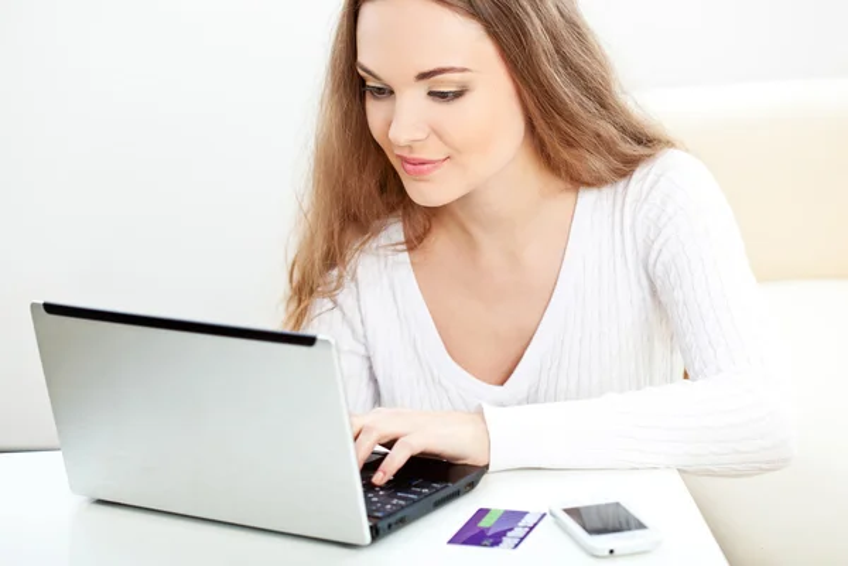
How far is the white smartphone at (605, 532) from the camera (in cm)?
103.3
